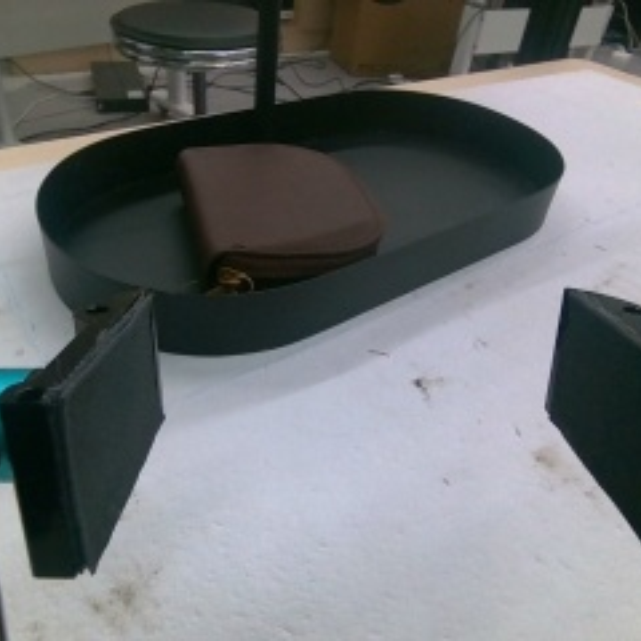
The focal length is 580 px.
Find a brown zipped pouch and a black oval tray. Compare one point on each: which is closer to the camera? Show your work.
Brown zipped pouch: pixel (281, 212), depth ≈ 25.4 cm
Black oval tray: pixel (487, 225), depth ≈ 28.1 cm
Compare the depths: 25.4 < 28.1
Closer: brown zipped pouch
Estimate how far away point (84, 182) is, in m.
0.288
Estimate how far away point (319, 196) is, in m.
0.269
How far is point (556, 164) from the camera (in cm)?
33.5
